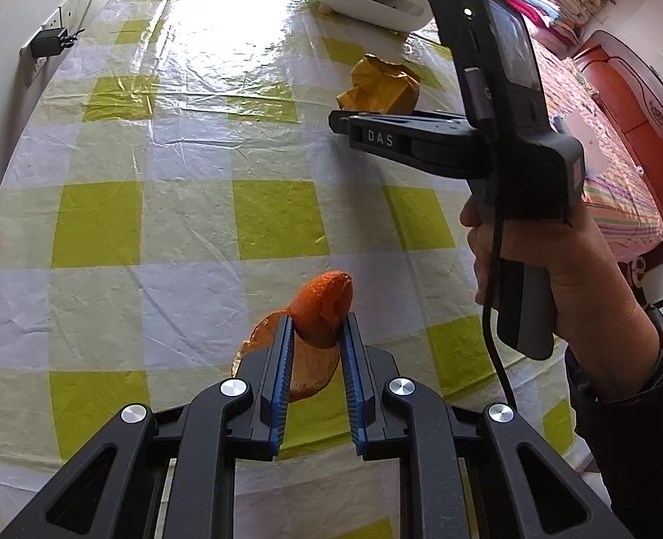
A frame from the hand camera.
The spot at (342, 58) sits 30 cm from the camera.
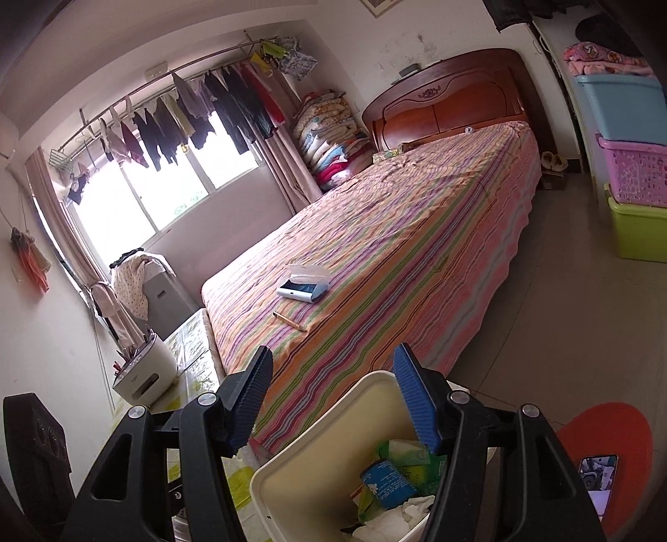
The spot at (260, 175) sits 276 cm from the camera.
